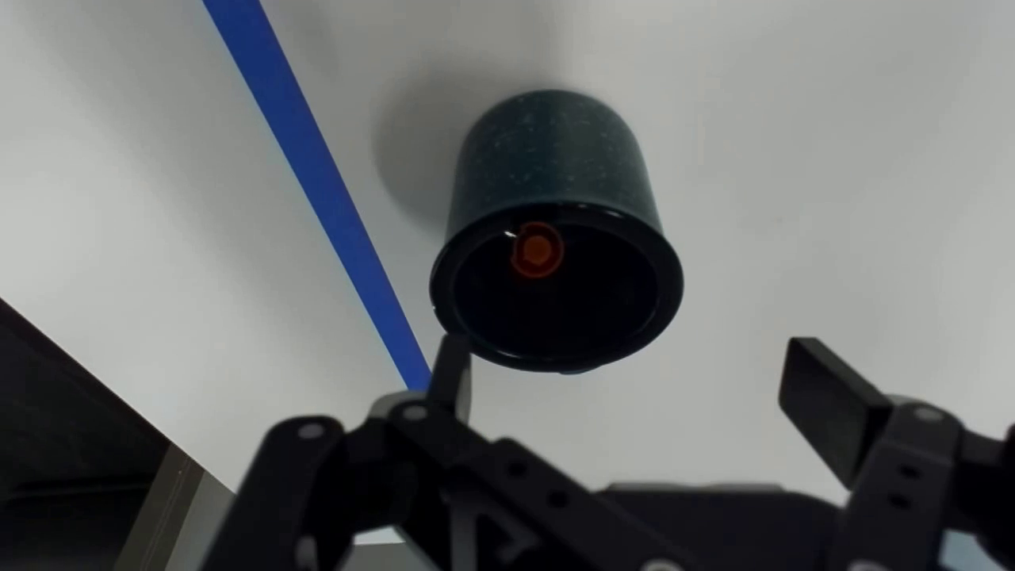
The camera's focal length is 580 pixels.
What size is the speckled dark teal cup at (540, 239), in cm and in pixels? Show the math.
Real span: about 12.9 cm
Opposite edges: (494, 107), (586, 368)
Apparent span = sqrt((586 - 494)^2 + (368 - 107)^2) = 277 px
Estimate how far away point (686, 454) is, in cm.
51.3
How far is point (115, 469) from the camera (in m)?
2.256
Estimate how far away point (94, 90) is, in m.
0.278
